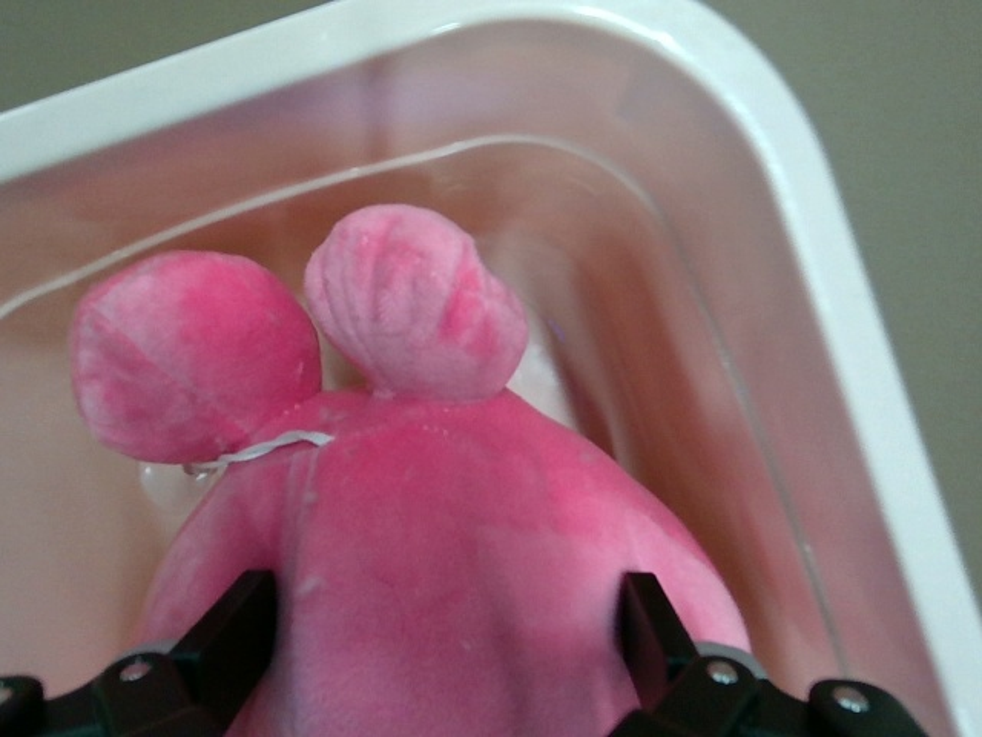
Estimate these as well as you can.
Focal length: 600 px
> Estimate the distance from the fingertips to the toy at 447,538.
Approx. 2.5 cm
